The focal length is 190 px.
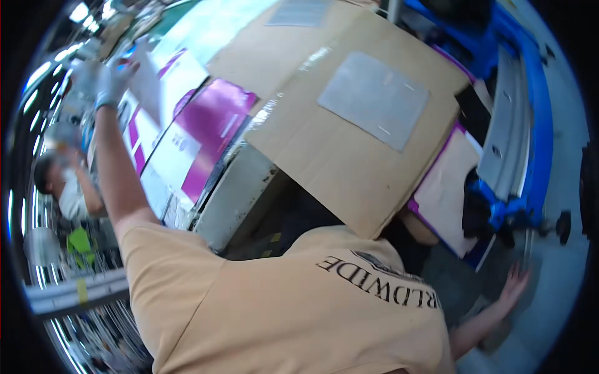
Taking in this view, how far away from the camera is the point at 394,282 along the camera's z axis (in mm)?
174

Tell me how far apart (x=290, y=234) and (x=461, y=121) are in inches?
24.36

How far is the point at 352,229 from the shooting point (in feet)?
1.243

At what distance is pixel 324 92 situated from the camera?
0.393 metres

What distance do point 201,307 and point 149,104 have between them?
33.55 inches

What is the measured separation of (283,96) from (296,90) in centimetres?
3.5

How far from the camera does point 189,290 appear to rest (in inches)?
5.31

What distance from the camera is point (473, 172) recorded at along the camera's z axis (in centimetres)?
17.5

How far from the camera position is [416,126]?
354 mm

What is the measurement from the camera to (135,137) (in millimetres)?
573

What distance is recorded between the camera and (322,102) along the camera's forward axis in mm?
394

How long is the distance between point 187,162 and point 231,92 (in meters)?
0.240

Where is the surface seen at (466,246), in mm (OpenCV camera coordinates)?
(399, 137, 325)

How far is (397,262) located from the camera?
1.020 ft

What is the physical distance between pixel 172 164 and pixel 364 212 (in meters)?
0.570

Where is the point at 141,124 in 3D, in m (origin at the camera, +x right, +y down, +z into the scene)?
(-0.689, -0.282, 0.570)

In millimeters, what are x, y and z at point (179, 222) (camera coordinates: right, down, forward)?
(-381, 101, 502)
